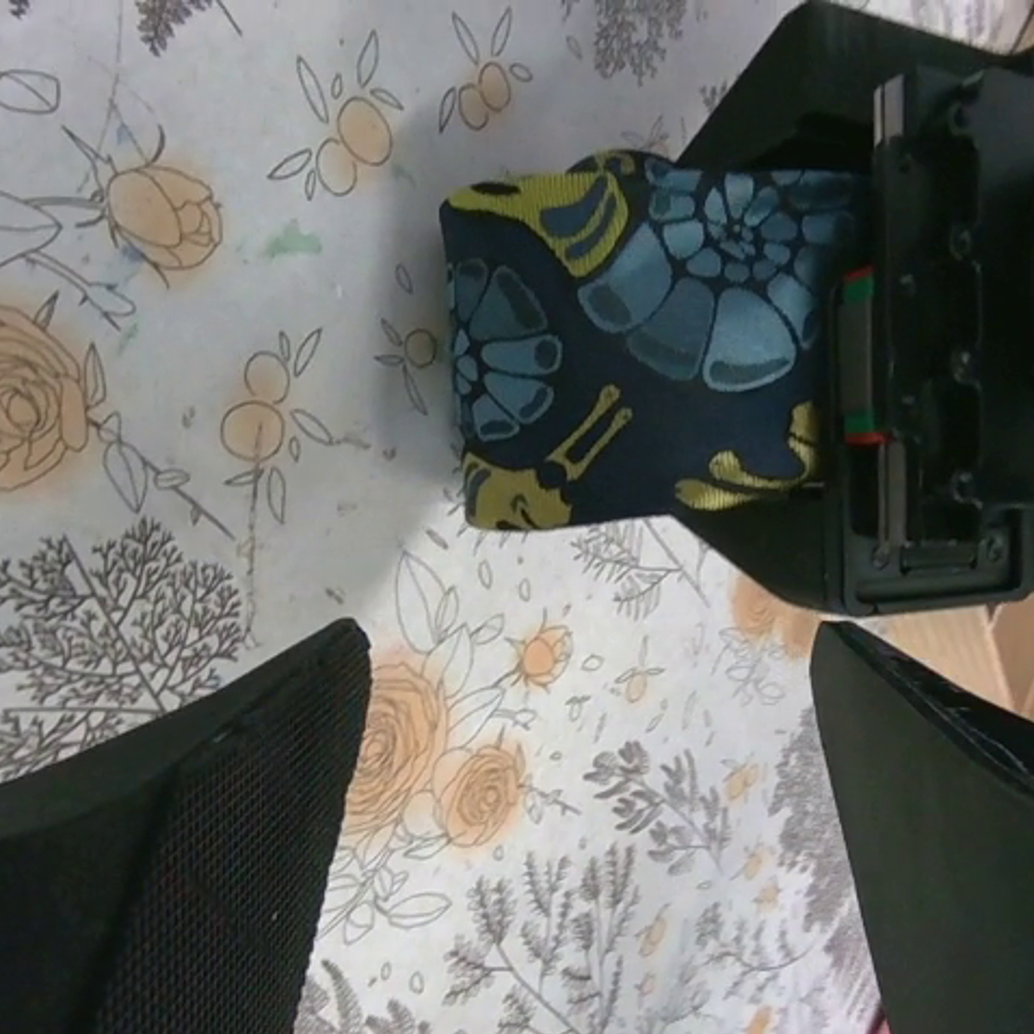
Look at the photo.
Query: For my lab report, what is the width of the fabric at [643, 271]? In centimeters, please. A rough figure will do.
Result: Looks like 7 centimeters.
